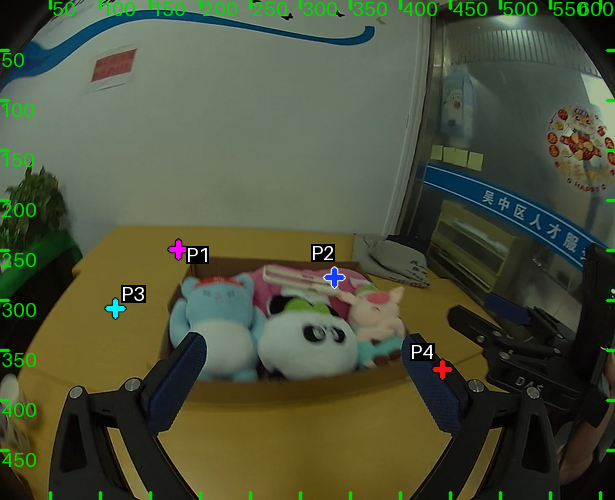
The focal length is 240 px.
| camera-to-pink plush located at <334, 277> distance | 50.2 centimeters |
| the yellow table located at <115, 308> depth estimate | 42.5 centimeters |
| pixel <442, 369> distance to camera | 7.7 centimeters |
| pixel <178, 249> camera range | 72.5 centimeters |
